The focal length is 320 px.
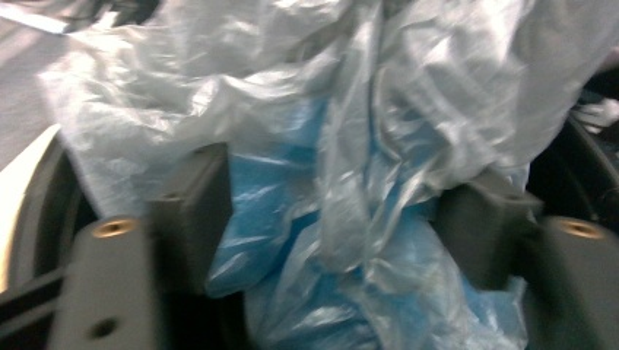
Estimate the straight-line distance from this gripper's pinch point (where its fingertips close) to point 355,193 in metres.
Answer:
0.018

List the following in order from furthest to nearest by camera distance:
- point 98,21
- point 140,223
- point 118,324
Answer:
point 98,21, point 140,223, point 118,324

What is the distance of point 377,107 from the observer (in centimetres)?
9.1

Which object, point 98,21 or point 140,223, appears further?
point 98,21

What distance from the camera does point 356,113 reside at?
0.301 ft

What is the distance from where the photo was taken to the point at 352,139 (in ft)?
0.308

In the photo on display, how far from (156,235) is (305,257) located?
0.057m

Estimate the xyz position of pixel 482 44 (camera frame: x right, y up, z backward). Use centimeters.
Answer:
(4.5, 3.4, -8.1)

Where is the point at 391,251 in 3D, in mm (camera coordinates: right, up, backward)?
(27, -25, -104)

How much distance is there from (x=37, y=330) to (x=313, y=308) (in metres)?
0.085

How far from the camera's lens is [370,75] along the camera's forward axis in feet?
0.293

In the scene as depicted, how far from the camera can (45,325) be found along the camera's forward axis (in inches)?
2.44

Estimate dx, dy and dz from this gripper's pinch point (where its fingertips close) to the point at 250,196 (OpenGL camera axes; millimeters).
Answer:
(-26, -12, -6)

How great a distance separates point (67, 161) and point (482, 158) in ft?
0.472

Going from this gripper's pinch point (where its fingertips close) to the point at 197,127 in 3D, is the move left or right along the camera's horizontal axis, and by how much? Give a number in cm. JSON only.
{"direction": "left", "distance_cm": 3.9}

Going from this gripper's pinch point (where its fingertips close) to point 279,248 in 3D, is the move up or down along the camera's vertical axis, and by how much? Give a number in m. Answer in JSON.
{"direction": "down", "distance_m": 0.034}

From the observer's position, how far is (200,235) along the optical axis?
3.15 inches

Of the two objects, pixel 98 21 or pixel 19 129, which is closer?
pixel 19 129

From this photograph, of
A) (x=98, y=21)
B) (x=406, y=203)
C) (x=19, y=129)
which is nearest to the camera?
(x=406, y=203)

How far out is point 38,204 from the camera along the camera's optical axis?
0.373 ft

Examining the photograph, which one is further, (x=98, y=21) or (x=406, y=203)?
(x=98, y=21)

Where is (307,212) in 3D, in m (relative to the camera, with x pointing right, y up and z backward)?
(-0.001, -0.013, -0.115)

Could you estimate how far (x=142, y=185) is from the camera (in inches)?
4.12

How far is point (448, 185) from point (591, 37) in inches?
2.12

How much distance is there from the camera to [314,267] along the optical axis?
11.8 centimetres

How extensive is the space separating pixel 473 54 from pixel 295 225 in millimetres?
79
